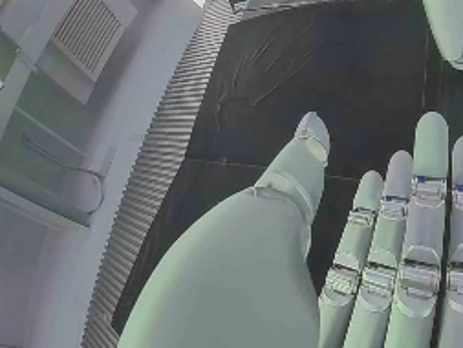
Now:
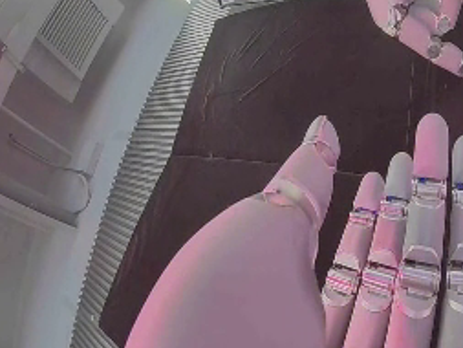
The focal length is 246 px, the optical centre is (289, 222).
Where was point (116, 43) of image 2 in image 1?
[129, 46]
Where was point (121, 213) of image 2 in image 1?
[134, 215]
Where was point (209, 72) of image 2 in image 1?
[223, 77]
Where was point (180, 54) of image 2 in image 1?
[193, 58]
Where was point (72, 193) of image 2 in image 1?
[85, 193]
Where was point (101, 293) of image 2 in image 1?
[113, 293]
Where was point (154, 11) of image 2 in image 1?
[167, 15]
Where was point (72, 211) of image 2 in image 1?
[85, 211]
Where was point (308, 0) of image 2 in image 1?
[321, 7]
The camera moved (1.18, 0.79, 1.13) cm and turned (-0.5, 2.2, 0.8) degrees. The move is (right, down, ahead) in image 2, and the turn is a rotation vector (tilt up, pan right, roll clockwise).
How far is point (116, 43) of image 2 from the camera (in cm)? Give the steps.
Same point in image 1: (129, 46)
Lens distortion: too large to triangulate
Depth by eye ≈ 149.1 cm
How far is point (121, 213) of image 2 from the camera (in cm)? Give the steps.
Same point in image 1: (134, 215)
Lens distortion: too large to triangulate
Depth by eye ≈ 114.3 cm
